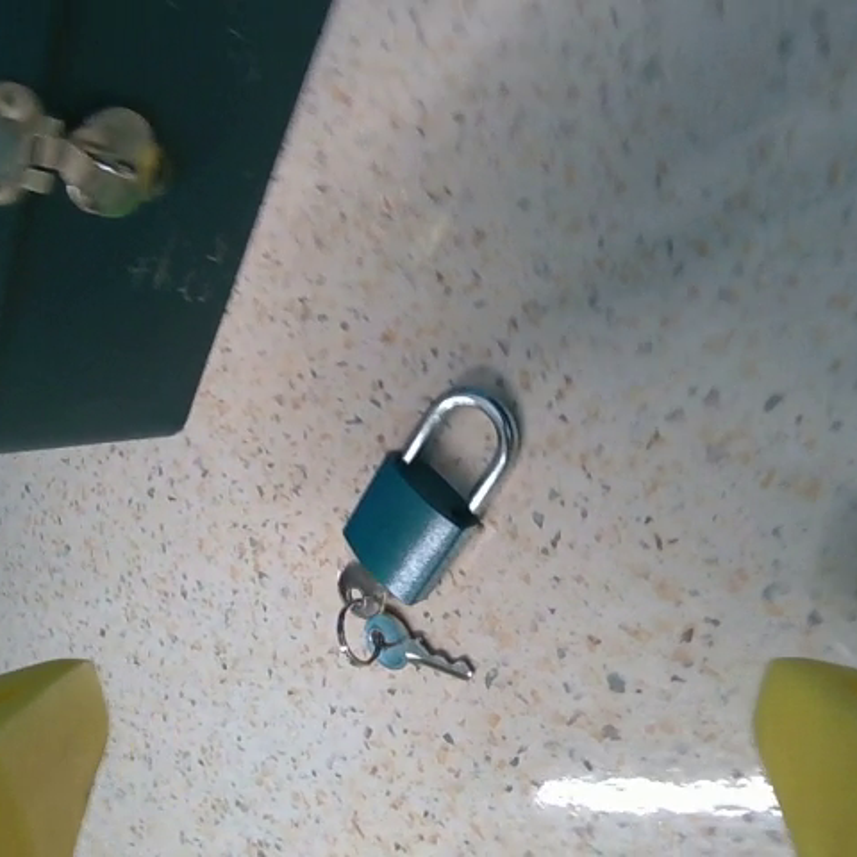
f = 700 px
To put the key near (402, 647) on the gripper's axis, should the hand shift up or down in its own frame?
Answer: down
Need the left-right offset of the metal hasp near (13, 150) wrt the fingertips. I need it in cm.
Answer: 7.7 cm to the left
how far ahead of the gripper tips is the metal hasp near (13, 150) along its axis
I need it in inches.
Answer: 2.8 in
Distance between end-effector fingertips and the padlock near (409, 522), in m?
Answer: 0.057 m
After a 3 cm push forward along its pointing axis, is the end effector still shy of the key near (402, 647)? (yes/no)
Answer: yes
